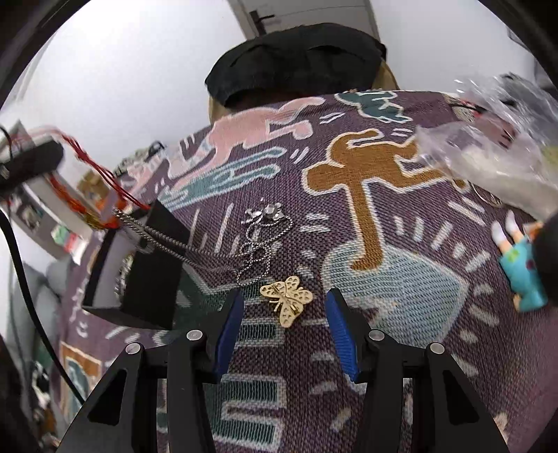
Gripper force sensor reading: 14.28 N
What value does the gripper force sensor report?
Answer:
The gripper force sensor reports 14.28 N.
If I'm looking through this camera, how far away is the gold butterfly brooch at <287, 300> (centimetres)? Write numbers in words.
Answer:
fifteen centimetres
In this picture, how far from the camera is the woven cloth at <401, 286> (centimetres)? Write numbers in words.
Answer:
thirteen centimetres
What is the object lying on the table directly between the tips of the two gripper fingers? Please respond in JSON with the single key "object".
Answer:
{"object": "small gold-coloured ornament, resembling a brooch or charm"}
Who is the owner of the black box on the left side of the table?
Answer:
The owner of the black box cannot be determined from the photograph.
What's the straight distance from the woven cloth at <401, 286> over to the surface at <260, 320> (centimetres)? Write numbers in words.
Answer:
ten centimetres
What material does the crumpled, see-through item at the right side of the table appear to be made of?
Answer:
Clear, thin plastic
